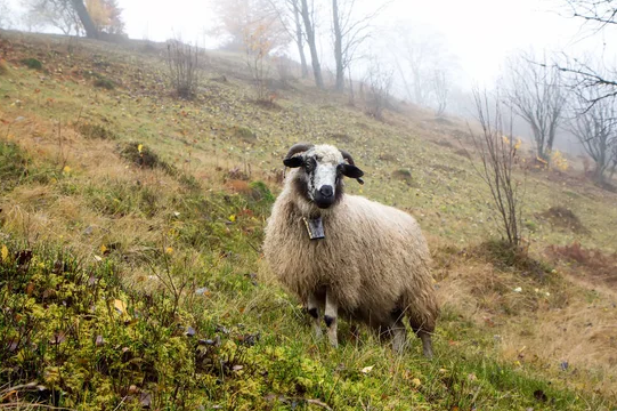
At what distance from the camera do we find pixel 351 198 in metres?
4.76

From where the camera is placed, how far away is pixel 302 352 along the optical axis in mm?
2758

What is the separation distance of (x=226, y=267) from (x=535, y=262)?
328 inches

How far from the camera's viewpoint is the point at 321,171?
384 centimetres

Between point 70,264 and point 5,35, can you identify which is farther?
point 5,35

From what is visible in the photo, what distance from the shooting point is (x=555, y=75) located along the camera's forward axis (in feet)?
96.3

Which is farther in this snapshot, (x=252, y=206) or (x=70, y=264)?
(x=252, y=206)

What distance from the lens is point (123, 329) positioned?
2.02 metres

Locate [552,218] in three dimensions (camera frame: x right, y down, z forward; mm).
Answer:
(10553, 555, 16769)

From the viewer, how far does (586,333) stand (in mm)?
7039

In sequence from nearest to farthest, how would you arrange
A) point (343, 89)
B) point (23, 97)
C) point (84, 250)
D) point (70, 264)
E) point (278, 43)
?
point (70, 264) → point (84, 250) → point (23, 97) → point (343, 89) → point (278, 43)

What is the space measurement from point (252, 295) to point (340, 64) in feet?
103

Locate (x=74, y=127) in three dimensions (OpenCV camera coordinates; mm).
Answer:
(-5681, -1900, 9014)

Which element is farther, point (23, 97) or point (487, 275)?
point (23, 97)

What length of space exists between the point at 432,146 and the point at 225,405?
23.9m

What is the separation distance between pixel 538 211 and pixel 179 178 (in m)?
16.3

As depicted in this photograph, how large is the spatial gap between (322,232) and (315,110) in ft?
67.0

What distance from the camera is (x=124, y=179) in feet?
21.0

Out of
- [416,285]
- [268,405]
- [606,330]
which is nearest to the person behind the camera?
[268,405]

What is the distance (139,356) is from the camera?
1934 mm

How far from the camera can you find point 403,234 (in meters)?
4.89

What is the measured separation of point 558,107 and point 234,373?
3651 cm

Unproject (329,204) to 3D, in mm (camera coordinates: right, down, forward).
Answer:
(195, -8, 3684)
